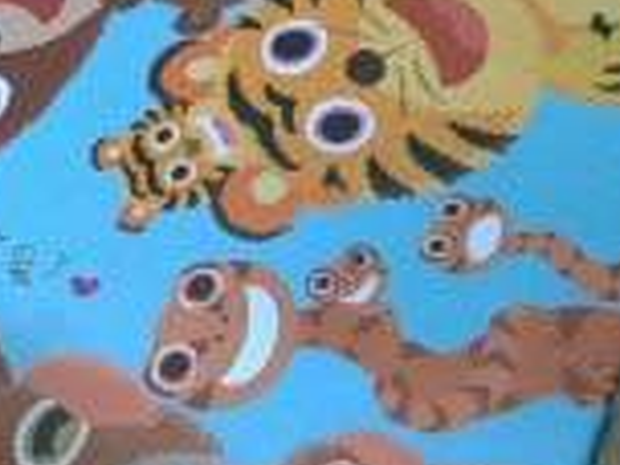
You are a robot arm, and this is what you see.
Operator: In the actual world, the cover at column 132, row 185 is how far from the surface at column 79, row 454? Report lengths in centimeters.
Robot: around 3.5 cm
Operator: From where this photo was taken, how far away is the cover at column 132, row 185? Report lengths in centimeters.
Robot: around 10.8 cm
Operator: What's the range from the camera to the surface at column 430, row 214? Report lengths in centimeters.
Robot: around 9.7 cm
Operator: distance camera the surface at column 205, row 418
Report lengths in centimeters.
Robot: around 8.8 cm
